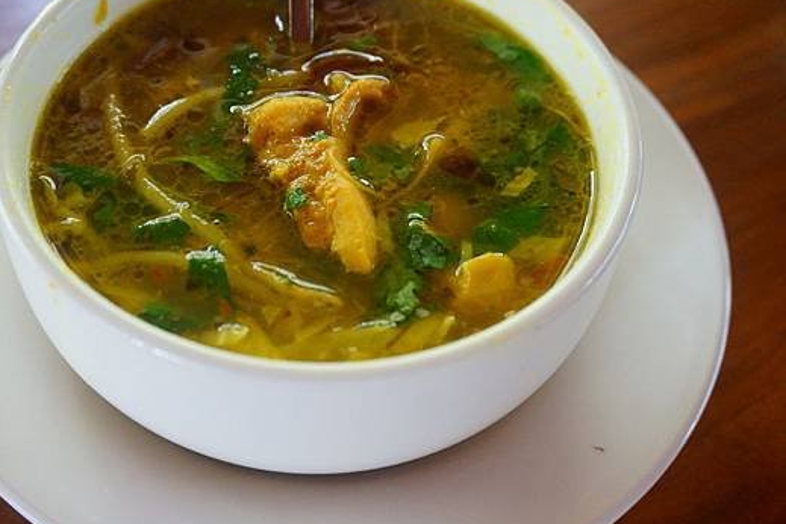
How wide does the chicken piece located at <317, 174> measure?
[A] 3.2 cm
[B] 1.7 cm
[A]
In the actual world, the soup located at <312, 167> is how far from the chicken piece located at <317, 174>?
0.3 cm
